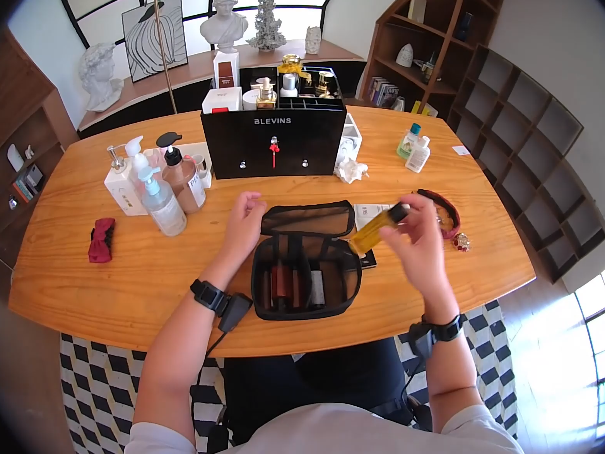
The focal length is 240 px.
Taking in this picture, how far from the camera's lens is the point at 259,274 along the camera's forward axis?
0.42 m

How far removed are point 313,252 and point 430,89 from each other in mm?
1997

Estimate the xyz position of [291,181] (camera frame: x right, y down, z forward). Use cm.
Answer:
(-2.7, -11.2, 58.5)

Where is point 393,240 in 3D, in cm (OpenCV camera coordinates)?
(11.8, 1.7, 29.4)

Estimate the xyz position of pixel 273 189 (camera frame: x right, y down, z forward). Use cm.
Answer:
(-7.1, -8.9, 56.2)

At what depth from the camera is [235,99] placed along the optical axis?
409 mm

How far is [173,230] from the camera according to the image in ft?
1.53

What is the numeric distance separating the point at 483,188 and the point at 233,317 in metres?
0.86

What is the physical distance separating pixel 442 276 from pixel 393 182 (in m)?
0.39

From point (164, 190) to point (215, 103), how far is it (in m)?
0.20

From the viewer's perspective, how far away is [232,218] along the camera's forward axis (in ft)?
1.29

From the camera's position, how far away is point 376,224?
32.7 centimetres

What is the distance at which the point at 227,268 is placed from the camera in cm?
36.0

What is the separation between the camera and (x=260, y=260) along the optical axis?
428 mm

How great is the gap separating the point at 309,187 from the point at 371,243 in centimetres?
27.4

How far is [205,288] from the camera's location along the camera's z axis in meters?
0.34

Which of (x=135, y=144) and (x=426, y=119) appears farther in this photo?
(x=426, y=119)

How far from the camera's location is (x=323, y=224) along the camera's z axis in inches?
17.04

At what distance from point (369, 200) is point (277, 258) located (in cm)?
28.1
